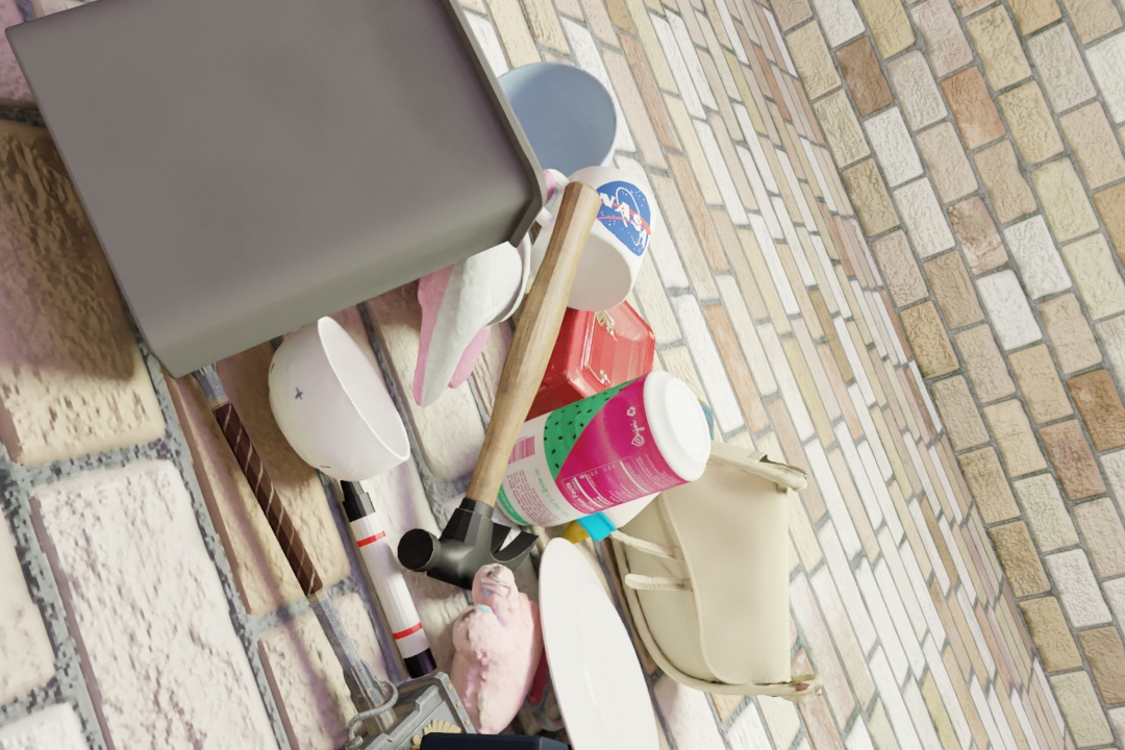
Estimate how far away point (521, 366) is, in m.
0.673
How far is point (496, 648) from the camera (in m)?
0.616
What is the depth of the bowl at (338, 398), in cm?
59.7
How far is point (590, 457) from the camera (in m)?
0.712
